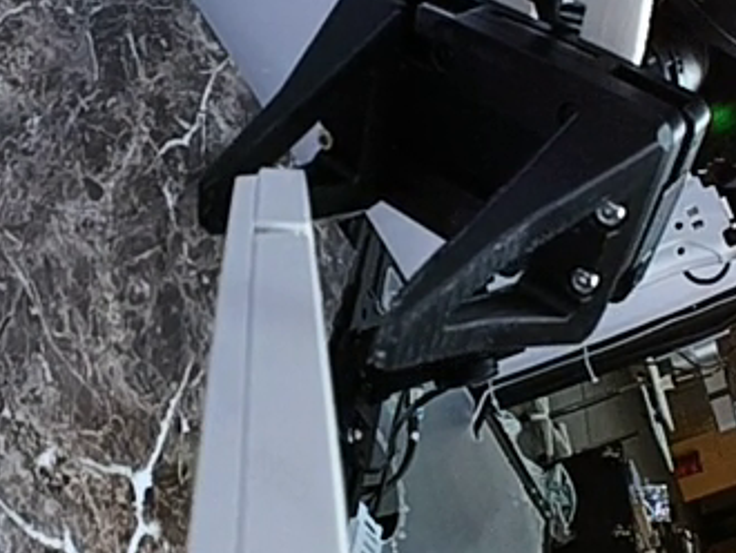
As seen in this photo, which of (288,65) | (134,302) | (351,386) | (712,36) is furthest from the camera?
(288,65)

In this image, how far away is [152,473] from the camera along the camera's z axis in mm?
405

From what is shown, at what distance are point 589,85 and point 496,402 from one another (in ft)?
2.64

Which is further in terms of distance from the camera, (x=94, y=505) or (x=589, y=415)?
(x=589, y=415)

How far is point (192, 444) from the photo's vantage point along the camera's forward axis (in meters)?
0.45

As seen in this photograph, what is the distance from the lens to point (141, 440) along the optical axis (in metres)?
0.41

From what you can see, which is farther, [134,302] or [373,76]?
[134,302]

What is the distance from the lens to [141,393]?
0.42 m

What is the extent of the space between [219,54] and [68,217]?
311mm

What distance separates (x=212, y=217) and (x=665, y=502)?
4476mm

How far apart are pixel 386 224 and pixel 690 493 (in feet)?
14.21

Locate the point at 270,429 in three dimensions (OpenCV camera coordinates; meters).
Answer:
(-0.010, 0.017, 0.082)

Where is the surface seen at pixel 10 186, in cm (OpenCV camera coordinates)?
(-19.2, -4.6, 37.7)

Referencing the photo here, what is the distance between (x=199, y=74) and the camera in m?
0.61

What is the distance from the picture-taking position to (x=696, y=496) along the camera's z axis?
440.2 cm

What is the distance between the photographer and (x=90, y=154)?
45.0 centimetres

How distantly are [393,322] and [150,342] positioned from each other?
0.33 metres

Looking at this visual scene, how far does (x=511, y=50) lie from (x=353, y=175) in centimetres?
5.9

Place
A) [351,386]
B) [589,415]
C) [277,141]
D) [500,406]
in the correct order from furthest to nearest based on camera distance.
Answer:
[589,415] → [500,406] → [351,386] → [277,141]

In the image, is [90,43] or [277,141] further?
[90,43]

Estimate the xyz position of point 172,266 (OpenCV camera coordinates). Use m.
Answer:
(-0.128, -0.006, 0.491)

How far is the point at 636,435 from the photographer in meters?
4.26

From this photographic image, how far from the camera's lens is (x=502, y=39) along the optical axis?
191mm
